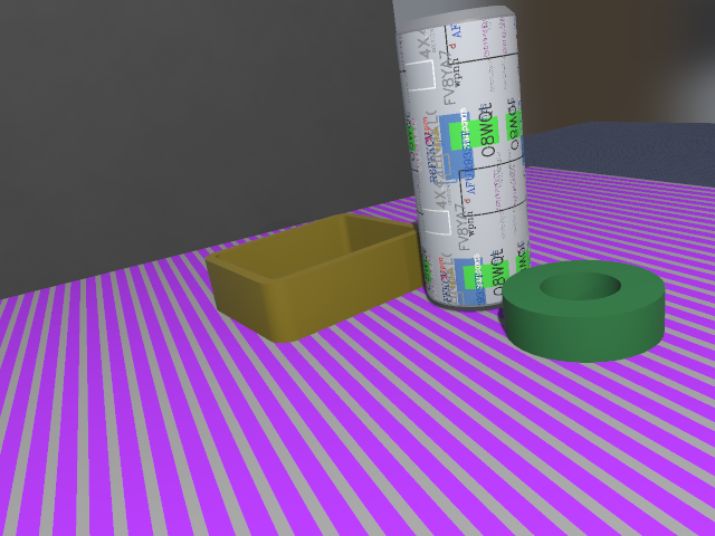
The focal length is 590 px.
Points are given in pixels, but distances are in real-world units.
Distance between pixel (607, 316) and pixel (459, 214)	7.9 centimeters
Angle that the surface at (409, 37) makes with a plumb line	1 deg
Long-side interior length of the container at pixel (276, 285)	9.1 centimeters
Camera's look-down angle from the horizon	18 deg
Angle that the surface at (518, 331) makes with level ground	90 deg
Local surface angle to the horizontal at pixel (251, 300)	90 deg
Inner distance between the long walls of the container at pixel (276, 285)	7.4 centimeters
